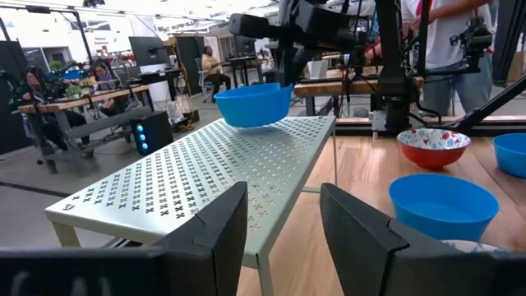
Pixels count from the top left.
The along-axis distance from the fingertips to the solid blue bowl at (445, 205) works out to 244 mm.
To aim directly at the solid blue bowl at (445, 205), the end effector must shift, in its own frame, down.
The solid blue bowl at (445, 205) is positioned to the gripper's right.
